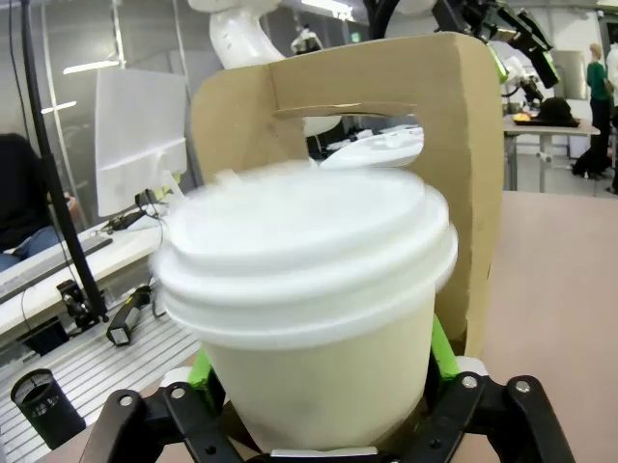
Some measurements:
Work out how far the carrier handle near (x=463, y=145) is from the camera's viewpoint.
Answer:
About 12.0 cm.
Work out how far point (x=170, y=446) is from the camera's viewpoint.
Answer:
About 21.7 cm.
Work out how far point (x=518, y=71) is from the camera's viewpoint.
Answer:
About 156.0 cm.
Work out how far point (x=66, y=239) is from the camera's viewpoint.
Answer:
About 44.4 cm.
